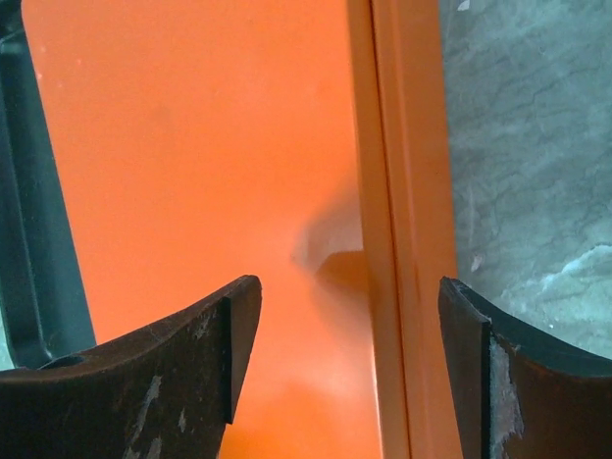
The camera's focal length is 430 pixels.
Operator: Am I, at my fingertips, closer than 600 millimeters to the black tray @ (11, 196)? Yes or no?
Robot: Yes.
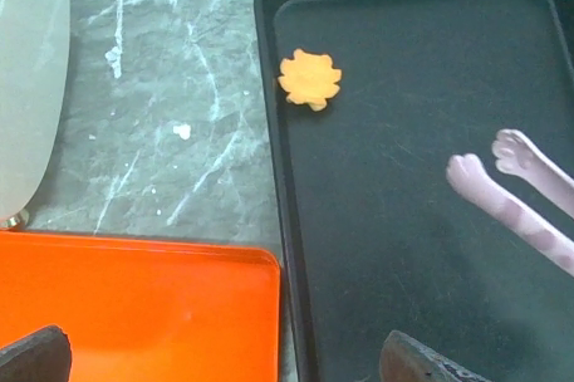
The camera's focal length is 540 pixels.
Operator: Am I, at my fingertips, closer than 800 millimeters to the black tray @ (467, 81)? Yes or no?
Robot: Yes.
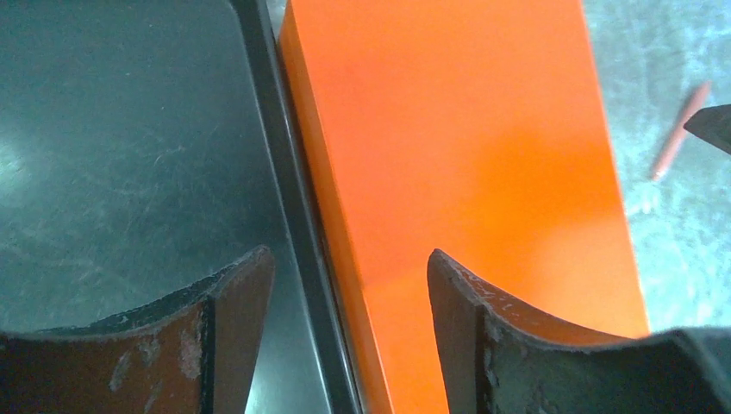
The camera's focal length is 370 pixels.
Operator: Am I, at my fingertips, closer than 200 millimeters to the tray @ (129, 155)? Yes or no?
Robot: Yes.
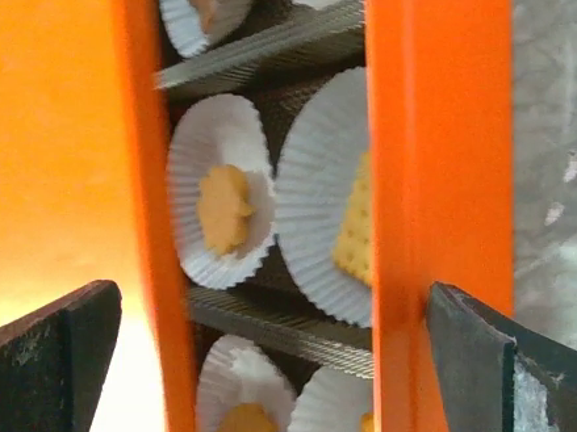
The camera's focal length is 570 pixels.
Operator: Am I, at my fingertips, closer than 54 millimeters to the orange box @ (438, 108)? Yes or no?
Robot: No.
